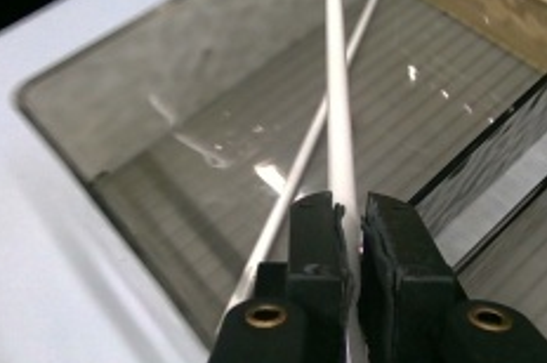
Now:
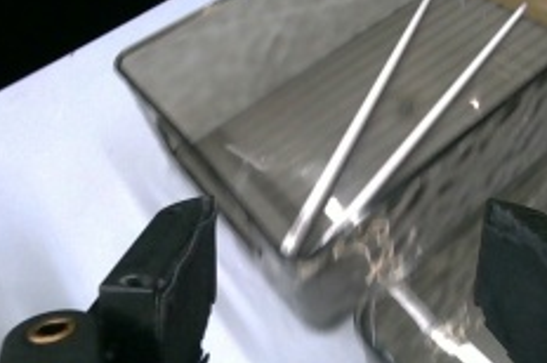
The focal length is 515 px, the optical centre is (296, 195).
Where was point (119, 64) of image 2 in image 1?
[19, 101]
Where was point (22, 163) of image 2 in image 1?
out of view
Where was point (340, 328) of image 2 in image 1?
out of view
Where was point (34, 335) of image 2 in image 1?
on the gripper
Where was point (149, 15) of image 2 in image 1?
[61, 5]
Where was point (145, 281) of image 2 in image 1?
on the gripper
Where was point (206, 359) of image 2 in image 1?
out of view
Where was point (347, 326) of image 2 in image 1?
out of view
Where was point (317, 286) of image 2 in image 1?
out of view
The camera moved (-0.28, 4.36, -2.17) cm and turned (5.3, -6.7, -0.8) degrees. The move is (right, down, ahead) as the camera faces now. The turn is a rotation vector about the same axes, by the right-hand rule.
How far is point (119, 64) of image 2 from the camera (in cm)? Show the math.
Match in image 1: (19, 101)
Lens distortion: small
Corrected for the turn = (19, 101) rotated by (-5.3, 6.7, 0.8) degrees = (96, 150)
Disparity in y = 150 - 64 = 86 px
Pixels from centre = 150 - 195 = -45 px
Depth = (focal length × move down - pixels from centre × move ahead) / disparity = (515 × 4.36 - (-45) × (-2.17)) / 86 = (2245.4 - 97.65) / 86 = 2147.75 / 86 = 25.0 cm
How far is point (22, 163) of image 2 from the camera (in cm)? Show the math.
Match in image 1: out of view, so can't triangulate
Depth by eye ≈ 33.6 cm
